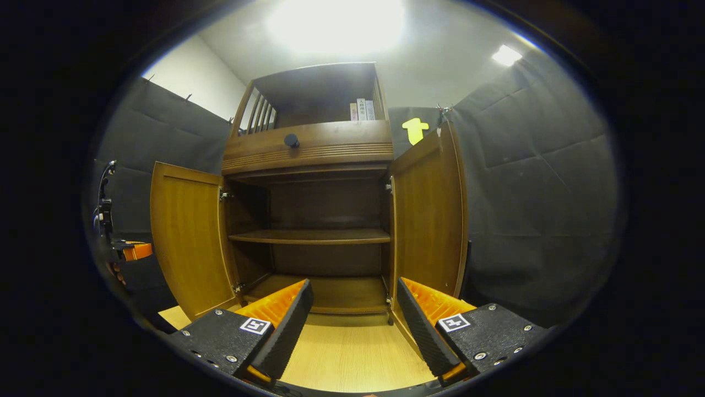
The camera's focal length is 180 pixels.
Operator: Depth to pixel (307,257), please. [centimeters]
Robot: 78 cm
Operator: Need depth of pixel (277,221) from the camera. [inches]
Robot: 30 in
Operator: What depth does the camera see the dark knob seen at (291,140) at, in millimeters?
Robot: 408 mm
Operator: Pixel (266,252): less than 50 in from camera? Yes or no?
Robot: Yes
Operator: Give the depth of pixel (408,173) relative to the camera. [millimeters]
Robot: 353 mm
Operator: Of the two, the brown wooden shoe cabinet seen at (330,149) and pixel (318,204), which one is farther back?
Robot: Pixel (318,204)
